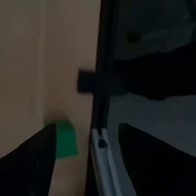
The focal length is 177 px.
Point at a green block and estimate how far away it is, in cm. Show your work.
Pixel: (66, 138)
Opposite edges: (58, 121), (66, 157)
Apparent size = √((66 - 58)² + (157 - 121)²) = 37 px
True size ≈ 4.0 cm
Depth = focal length · true size / apparent size = 177 · 4.0 / 37 = 19.1 cm
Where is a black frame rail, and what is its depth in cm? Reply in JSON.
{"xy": [99, 109], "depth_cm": 20.5}
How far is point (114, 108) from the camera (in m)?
0.209
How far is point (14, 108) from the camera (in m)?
0.185
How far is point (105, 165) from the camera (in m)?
0.192
